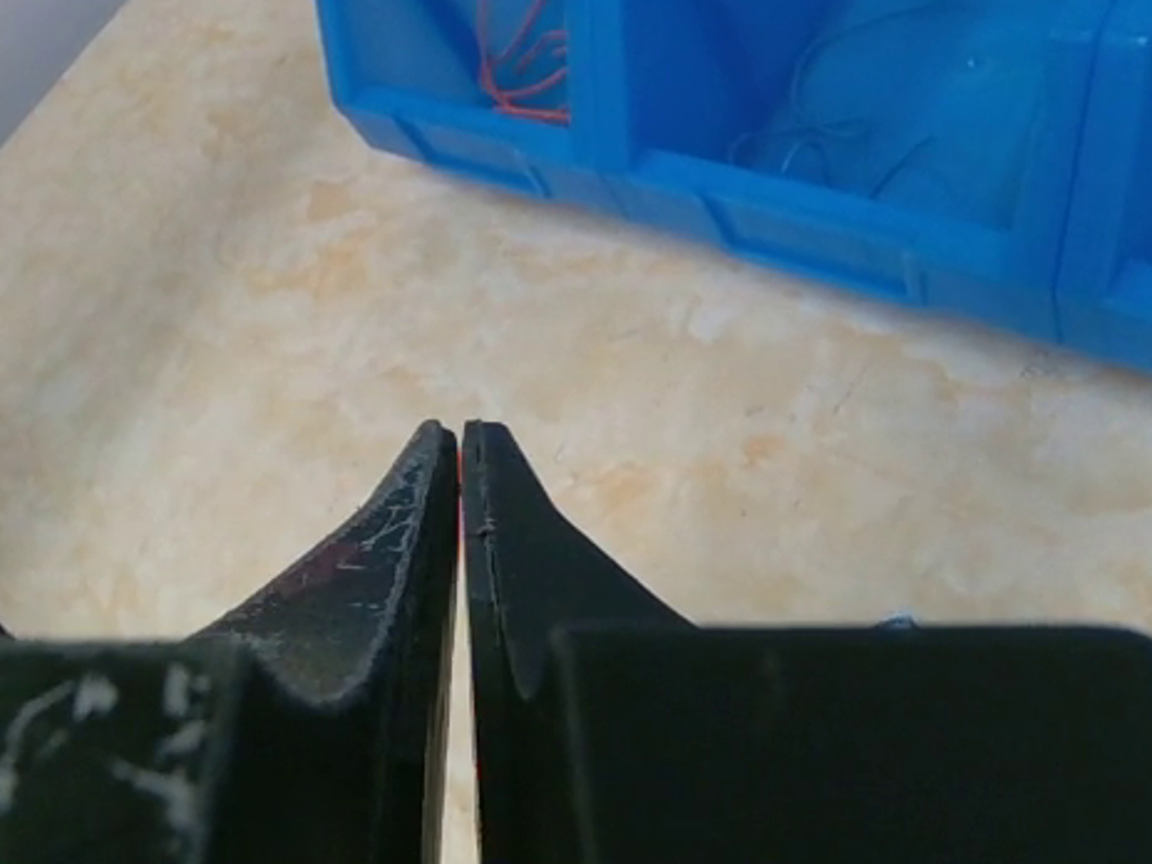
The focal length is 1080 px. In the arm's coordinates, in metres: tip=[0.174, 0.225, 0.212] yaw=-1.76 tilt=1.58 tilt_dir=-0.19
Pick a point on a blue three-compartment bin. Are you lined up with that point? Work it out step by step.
Blue three-compartment bin: at (1081, 58)
Where the gripper would land if lowered vertically: (809, 804)
Offset right in the image ≈ 0.115 m
Offset up in the image ≈ 0.123 m
Image right, in the arm's axes = (cos(yaw), sin(yaw)) = (cos(-1.76), sin(-1.76)) = (-0.188, -0.982)
Image up, in the arm's axes = (-sin(yaw), cos(yaw)) = (0.982, -0.188)
Move = offset right × image right + offset up × image up = 0.115 × (-0.188, -0.982) + 0.123 × (0.982, -0.188) = (0.099, -0.136) m
Goal = tip + move = (0.174, 0.225) + (0.099, -0.136) = (0.273, 0.089) m
Distance to move = √(0.099² + (-0.136)²) = 0.168 m
Lined up (within 0.02 m)? 0.168 ≥ 0.02, so no
